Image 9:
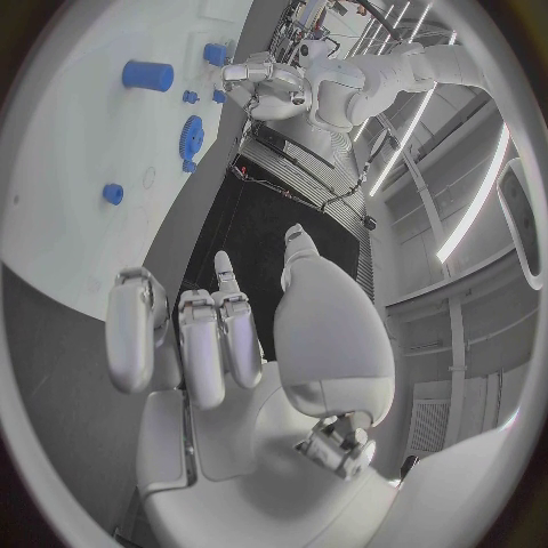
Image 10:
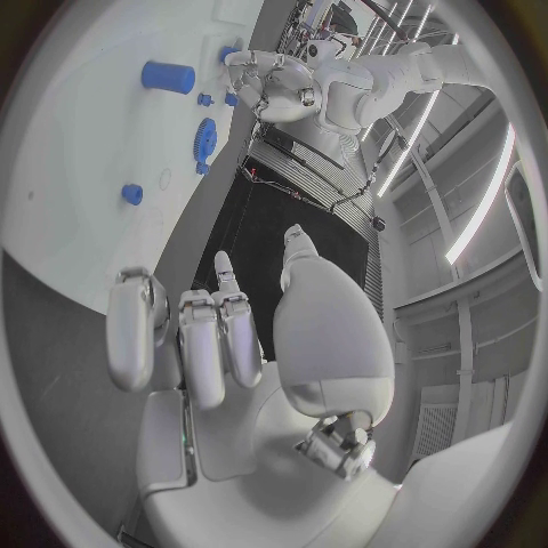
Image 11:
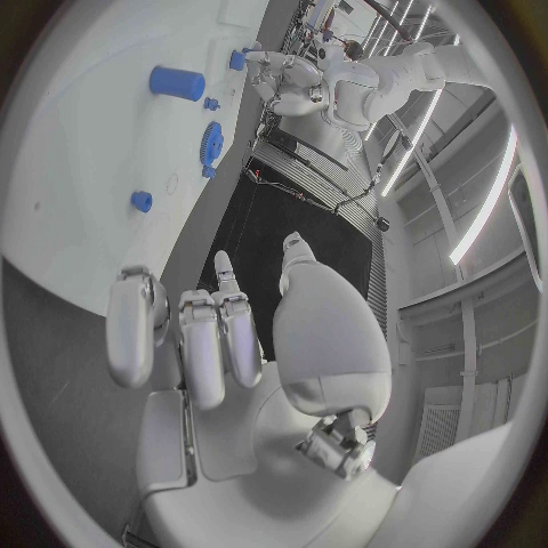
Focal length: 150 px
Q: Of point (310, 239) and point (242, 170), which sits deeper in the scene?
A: point (310, 239)
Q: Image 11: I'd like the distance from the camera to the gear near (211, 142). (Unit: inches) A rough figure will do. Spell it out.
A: eight inches
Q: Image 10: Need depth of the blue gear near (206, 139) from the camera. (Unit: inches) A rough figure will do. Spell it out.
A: eight inches
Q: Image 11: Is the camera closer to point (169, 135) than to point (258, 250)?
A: yep
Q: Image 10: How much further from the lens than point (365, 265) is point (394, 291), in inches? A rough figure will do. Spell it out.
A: fifteen inches
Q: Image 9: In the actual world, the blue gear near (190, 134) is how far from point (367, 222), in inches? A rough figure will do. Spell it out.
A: fifty inches
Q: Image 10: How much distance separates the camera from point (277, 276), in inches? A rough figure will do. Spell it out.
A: thirty-eight inches
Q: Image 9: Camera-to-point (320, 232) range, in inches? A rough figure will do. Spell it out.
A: forty-seven inches
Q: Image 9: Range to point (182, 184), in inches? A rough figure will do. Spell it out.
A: ten inches
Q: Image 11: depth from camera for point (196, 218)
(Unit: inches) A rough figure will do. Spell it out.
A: twelve inches
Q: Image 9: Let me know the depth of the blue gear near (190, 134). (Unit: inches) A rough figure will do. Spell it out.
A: seven inches
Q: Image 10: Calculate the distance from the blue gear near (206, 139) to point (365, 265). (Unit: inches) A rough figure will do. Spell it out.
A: sixty inches
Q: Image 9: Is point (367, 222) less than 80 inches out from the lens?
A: yep
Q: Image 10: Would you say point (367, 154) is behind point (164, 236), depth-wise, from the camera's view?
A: yep
